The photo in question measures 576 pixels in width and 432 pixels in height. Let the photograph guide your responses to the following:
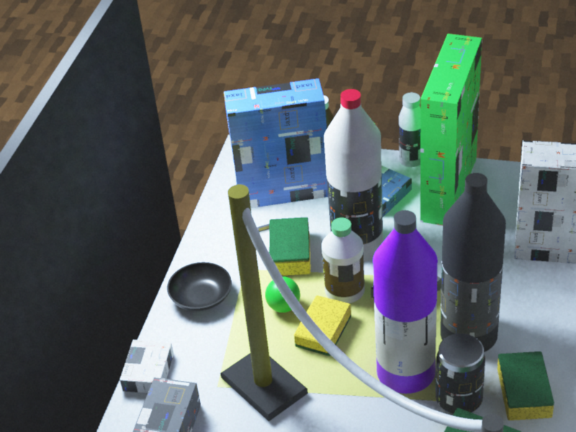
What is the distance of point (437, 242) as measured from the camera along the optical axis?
193.3 centimetres

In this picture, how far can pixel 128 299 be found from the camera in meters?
2.167

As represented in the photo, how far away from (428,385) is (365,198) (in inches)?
12.35

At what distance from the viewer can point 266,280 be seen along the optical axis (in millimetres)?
1895

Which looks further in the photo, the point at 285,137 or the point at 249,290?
the point at 285,137

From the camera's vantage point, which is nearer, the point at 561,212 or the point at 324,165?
the point at 561,212

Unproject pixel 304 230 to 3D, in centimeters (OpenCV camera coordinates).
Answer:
(2.8, 2.5, 192.1)

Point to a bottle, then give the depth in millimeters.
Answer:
(472, 264), 1617 millimeters

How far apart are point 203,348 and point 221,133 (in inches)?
66.27

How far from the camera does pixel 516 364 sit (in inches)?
66.16

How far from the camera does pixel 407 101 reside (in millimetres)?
2000

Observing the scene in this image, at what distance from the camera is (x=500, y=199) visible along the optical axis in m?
2.001

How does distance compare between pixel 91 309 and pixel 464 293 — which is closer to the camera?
pixel 464 293

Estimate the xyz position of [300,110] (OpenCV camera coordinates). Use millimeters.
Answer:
(21, -175, 1905)

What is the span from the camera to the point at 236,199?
1461mm

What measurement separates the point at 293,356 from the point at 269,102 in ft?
1.403

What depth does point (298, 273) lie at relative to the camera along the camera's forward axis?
1896mm

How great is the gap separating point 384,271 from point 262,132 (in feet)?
1.520
